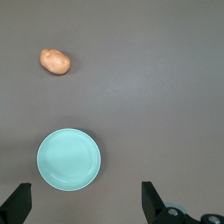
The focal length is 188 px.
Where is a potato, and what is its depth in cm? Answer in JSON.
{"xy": [55, 61], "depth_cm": 53.6}
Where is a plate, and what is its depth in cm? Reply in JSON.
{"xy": [69, 159], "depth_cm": 60.2}
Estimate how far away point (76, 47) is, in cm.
58.9
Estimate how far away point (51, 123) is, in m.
0.601
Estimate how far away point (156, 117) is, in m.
0.608
